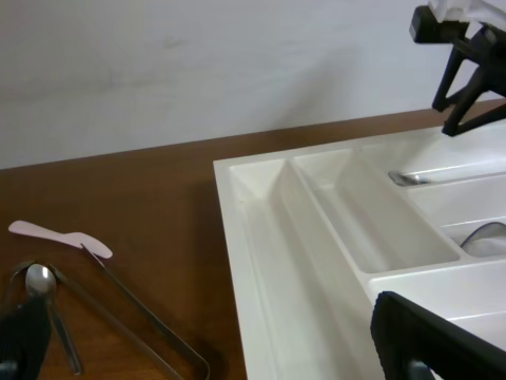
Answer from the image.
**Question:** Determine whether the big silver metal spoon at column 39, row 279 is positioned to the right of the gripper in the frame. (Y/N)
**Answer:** N.

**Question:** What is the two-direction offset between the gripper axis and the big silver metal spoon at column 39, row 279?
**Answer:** You'd move 17.5cm left and 15.8cm down.

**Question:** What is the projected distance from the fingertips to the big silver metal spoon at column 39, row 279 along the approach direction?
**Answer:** 19.7cm or so.

